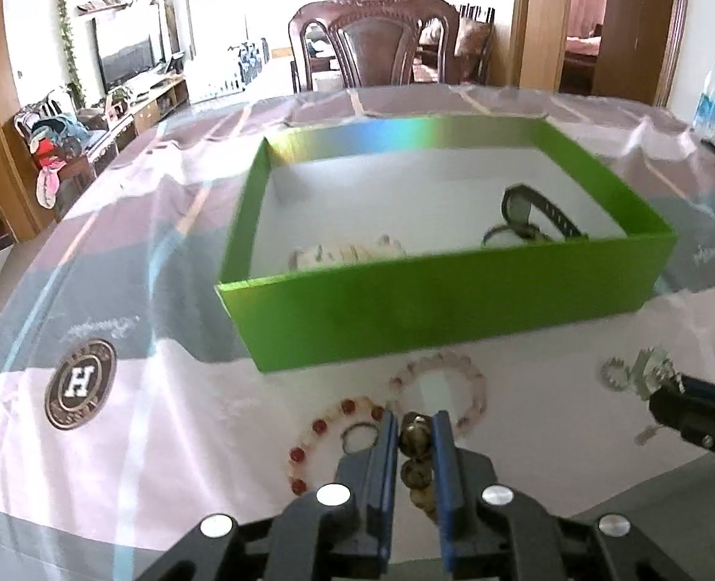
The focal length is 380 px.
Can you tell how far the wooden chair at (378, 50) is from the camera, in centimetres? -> 87.5
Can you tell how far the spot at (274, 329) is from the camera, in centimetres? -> 19.6
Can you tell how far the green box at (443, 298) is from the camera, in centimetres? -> 19.4
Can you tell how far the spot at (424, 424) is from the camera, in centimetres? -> 11.6
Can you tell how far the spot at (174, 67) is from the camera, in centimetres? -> 406.1
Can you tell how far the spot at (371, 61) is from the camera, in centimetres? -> 89.3
